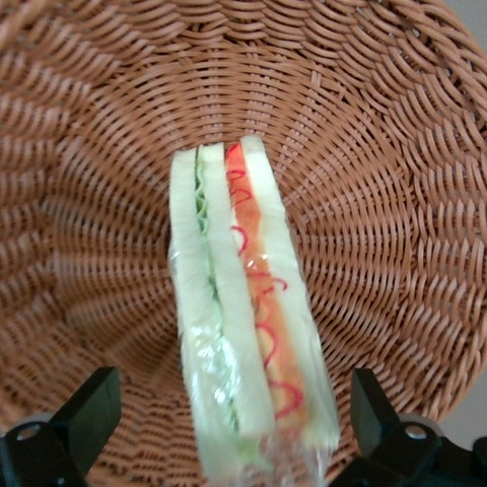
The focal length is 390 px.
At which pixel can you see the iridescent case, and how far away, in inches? This photo doesn't show any iridescent case.
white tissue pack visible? no
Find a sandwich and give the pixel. x=244, y=303
